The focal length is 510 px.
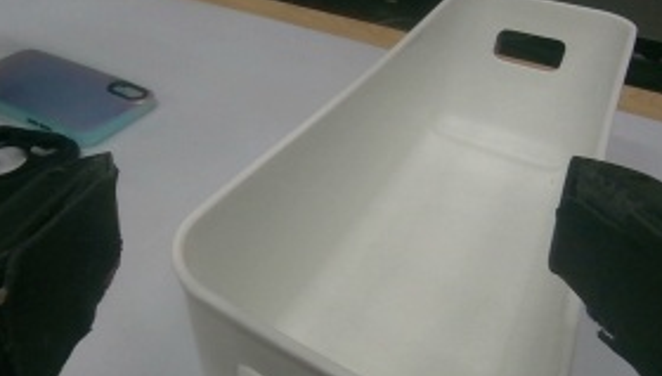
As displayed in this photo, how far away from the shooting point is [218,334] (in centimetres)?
13.1

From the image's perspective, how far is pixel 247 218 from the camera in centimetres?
16.7

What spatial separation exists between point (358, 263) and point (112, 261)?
184 millimetres

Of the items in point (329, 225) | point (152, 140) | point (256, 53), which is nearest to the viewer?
point (329, 225)

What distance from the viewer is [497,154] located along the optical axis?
0.345 m

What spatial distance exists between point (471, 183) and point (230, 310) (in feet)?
0.747

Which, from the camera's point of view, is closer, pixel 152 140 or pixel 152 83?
pixel 152 140

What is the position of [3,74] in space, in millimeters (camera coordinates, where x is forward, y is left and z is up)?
(366, 252, 87)

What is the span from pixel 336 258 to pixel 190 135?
0.144 metres

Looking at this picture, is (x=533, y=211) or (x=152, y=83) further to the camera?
(x=152, y=83)

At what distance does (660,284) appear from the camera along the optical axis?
0.250 ft

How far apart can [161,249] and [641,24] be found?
1.659 metres

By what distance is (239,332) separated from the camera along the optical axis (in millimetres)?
125

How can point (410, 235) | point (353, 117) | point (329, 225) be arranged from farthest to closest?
point (410, 235)
point (329, 225)
point (353, 117)

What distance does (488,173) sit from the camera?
0.328 m

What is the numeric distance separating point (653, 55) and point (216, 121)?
6.513 ft

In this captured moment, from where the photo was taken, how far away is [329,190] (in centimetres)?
22.5

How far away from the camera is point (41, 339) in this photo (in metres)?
0.068

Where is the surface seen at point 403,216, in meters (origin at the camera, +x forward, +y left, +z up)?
(0.292, -0.039, -0.015)

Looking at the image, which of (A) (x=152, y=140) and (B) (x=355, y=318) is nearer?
(B) (x=355, y=318)

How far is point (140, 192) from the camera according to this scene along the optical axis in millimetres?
291

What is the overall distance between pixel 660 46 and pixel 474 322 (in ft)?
6.548

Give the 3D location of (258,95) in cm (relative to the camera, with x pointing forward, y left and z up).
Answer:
(38.5, 5.5, 7.1)
